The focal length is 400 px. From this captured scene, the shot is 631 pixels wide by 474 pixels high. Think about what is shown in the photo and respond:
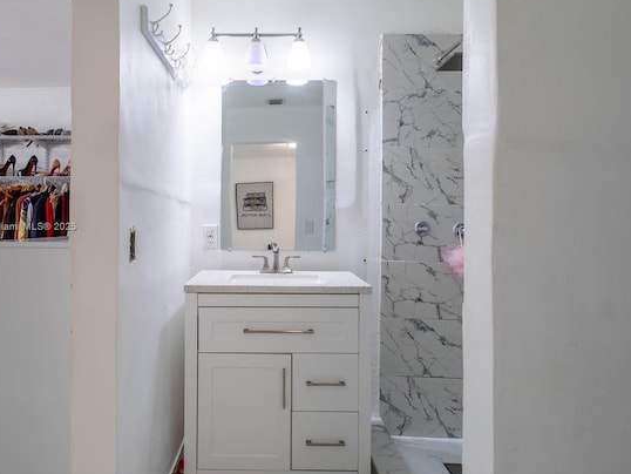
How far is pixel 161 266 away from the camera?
5.36ft

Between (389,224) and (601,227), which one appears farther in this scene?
(389,224)

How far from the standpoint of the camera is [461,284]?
2.20m

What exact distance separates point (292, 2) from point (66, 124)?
2.85m

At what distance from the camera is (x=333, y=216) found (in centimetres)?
228

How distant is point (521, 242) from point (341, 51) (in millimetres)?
2076

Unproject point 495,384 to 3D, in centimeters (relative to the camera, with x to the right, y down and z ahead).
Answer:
(22, 18, 51)

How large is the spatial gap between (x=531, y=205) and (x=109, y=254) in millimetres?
1034

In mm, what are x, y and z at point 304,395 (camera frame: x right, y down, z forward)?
(-48, 652, 1677)

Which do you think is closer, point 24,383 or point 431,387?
point 24,383

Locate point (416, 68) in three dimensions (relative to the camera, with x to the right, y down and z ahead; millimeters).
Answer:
(547, -912, 2189)

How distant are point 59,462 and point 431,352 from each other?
1773 millimetres

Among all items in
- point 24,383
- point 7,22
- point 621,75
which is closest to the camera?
point 621,75

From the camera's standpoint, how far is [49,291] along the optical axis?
1.62 metres

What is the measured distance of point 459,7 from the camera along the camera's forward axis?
7.44 feet

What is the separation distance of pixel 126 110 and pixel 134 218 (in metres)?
0.33

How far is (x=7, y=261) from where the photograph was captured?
5.28 ft

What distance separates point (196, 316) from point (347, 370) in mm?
663

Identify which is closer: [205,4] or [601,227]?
[601,227]

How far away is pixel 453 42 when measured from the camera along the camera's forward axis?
220cm

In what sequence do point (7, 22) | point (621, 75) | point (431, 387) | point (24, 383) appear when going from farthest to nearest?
point (7, 22), point (431, 387), point (24, 383), point (621, 75)

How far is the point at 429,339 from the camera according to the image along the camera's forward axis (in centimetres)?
218

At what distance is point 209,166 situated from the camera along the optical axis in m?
2.26
